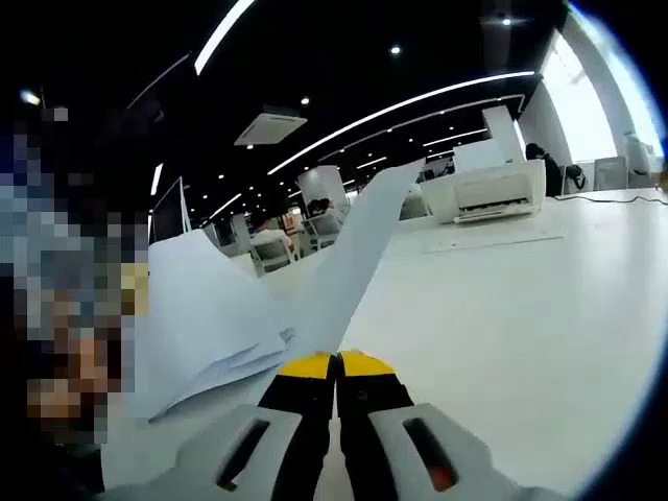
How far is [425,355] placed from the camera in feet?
0.474

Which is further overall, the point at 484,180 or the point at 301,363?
the point at 484,180

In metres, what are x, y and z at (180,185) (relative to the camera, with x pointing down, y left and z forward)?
(-0.214, 0.485, 0.540)

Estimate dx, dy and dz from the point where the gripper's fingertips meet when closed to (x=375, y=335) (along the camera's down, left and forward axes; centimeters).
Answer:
(2.2, -2.7, 6.8)

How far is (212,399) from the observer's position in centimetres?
14.0

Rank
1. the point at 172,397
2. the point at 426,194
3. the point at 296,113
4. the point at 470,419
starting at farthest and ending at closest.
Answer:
the point at 296,113
the point at 426,194
the point at 172,397
the point at 470,419

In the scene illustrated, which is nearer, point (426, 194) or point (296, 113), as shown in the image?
point (426, 194)

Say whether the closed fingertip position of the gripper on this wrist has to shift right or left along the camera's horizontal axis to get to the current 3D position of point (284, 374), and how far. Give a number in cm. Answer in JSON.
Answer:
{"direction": "left", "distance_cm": 3.4}

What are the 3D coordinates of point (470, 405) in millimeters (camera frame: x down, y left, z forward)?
(86, -77, 84)

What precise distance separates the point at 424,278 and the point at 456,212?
1.489 ft

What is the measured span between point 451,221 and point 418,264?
0.388 meters

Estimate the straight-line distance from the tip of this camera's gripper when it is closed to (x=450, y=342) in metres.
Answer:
0.084

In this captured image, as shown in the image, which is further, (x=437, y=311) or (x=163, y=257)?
(x=163, y=257)

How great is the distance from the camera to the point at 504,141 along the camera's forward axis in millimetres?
3486

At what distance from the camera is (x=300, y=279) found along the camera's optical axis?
19.41 inches

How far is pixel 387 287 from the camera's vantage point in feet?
0.995

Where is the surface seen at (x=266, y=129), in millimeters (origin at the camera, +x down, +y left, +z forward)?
(-1927, 1063, 2926)

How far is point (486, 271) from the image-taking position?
0.785ft

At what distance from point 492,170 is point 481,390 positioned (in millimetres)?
623

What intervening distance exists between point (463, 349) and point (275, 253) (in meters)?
2.613

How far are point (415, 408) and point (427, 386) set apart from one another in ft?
0.243

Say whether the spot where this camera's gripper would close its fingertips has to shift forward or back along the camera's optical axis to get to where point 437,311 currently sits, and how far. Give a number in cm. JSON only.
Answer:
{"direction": "forward", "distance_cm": 7.1}

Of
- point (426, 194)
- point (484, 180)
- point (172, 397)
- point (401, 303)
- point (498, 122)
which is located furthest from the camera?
point (498, 122)

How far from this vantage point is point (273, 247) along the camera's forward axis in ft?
8.483

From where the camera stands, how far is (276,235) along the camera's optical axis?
2586 mm

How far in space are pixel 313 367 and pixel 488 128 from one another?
232.49 inches

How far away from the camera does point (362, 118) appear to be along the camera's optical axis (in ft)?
12.071
